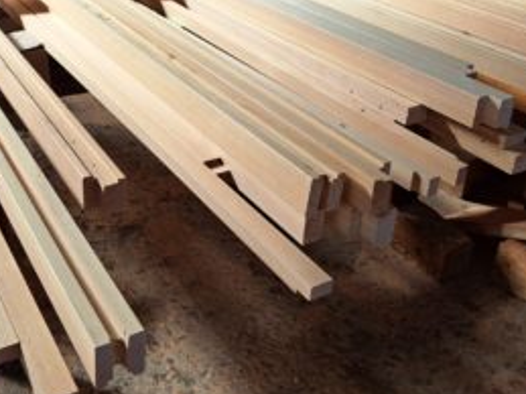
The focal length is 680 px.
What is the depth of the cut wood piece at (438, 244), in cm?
218.2
